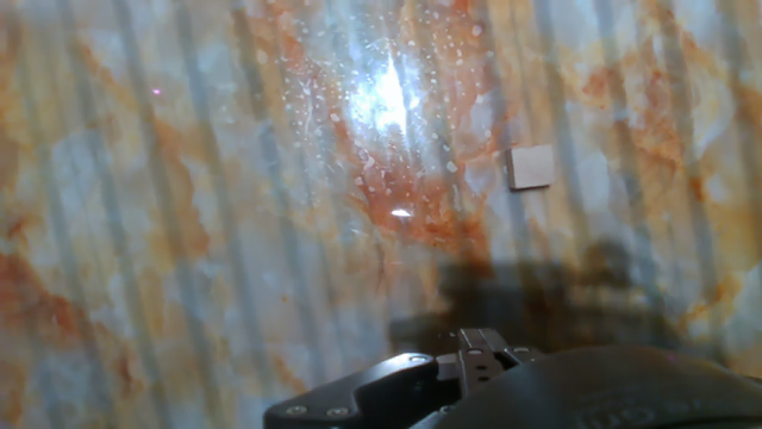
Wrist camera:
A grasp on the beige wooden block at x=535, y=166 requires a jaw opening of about 3.3 cm.
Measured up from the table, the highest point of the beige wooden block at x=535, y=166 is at 2.8 cm.
